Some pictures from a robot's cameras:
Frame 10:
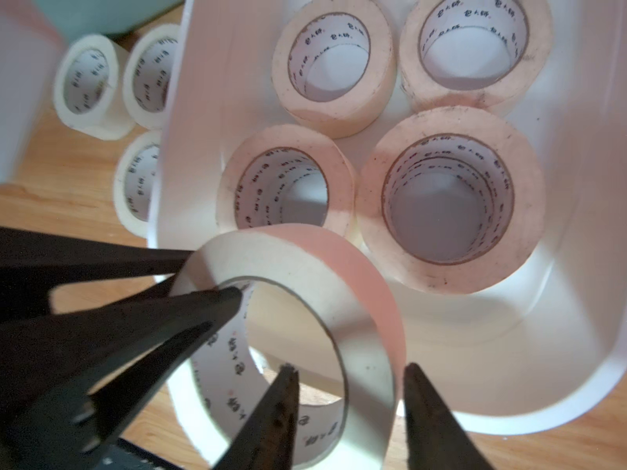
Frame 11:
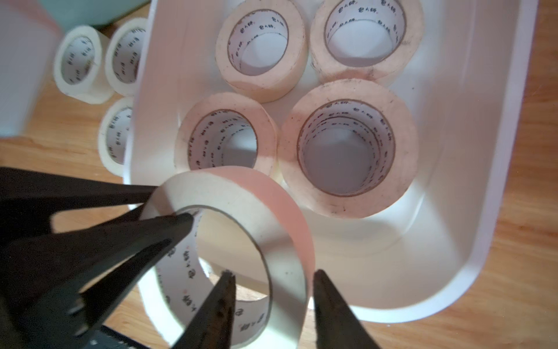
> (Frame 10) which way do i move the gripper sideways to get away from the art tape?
right
